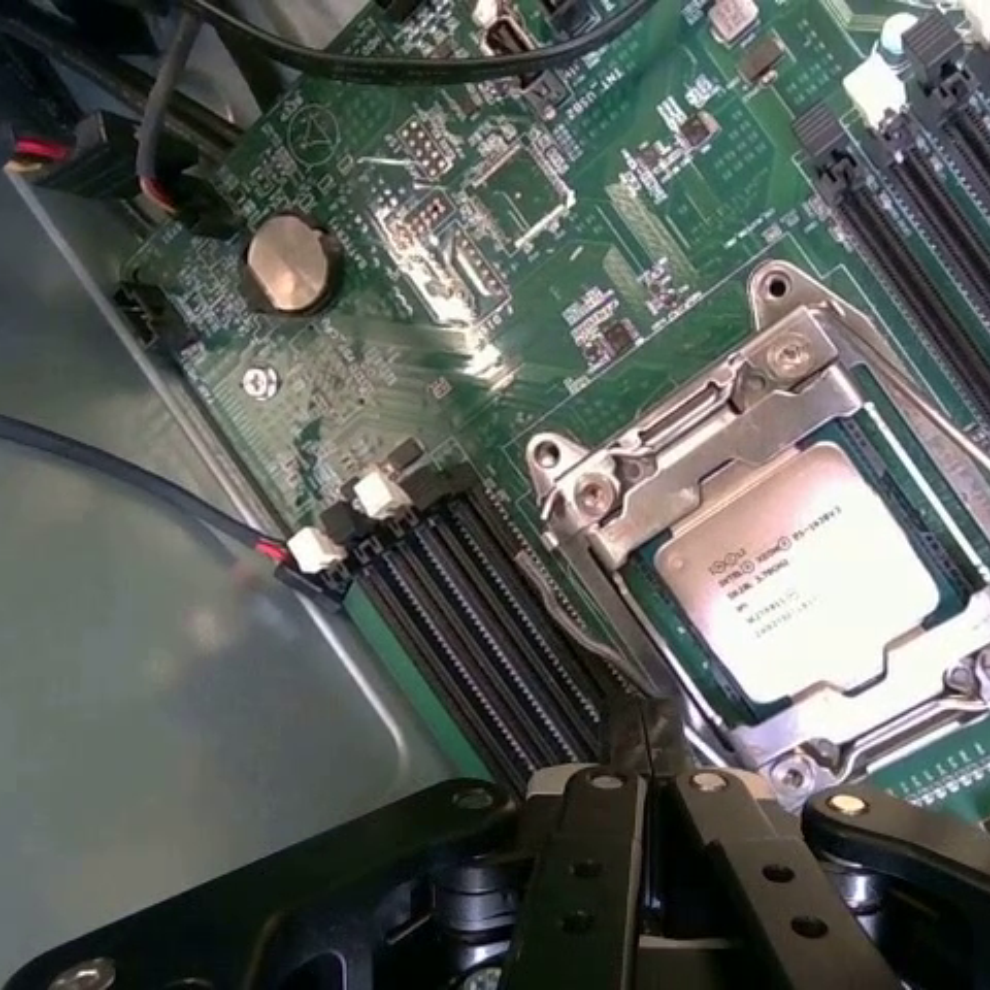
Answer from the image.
- What's the depth of the green motherboard at (603, 211) in this frame?
- Around 6.3 inches.
- What's the small square silver-topped cpu at (795, 572)'s width?
- Around 1.6 inches.
- What is the true 3D distance from the small square silver-topped cpu at (795, 572) to the green motherboard at (603, 211)?
- Around 3.1 inches.
- Camera-to-small square silver-topped cpu at (795, 572) range?
- Around 6.1 inches.
